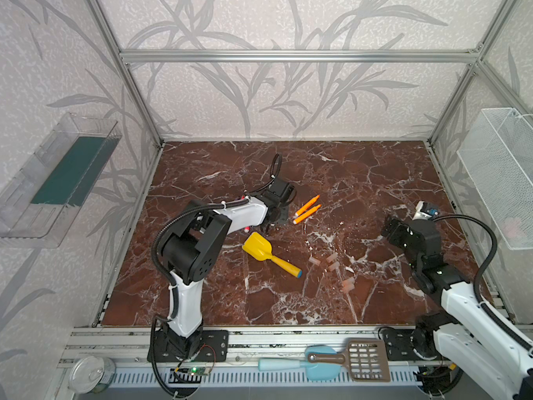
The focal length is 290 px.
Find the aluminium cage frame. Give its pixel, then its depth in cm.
(157, 136), 123.5 cm
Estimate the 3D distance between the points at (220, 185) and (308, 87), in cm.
49.7
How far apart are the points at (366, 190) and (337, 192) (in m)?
0.107
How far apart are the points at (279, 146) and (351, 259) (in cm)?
54.1
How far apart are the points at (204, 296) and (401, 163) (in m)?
0.869
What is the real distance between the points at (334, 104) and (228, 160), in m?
0.484
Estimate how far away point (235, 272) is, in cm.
88.1
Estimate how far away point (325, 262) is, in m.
0.901
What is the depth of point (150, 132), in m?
1.181
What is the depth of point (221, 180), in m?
1.107
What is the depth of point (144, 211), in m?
1.017
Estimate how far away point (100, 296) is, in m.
0.883
